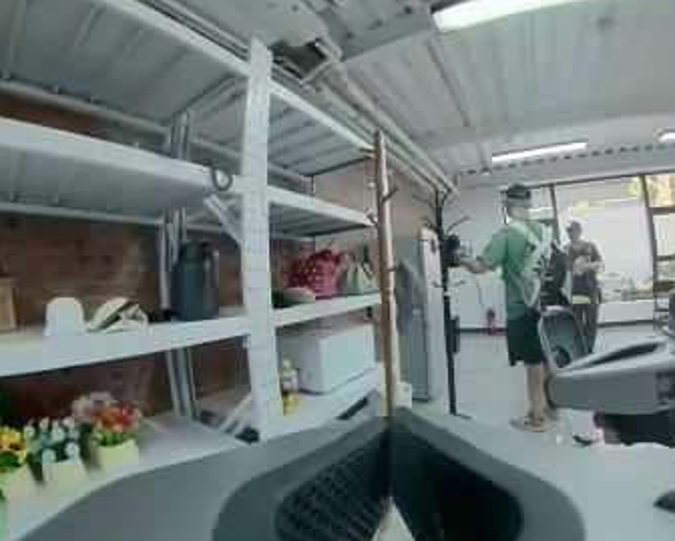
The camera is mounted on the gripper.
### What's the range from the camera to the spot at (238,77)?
Approx. 0.964 m

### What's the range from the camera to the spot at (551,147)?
Approx. 2.985 m

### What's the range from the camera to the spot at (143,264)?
Approx. 1.243 m

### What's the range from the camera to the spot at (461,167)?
Approx. 4.759 m

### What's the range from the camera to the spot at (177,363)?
Approx. 1.256 m

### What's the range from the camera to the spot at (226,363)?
Approx. 1.552 m

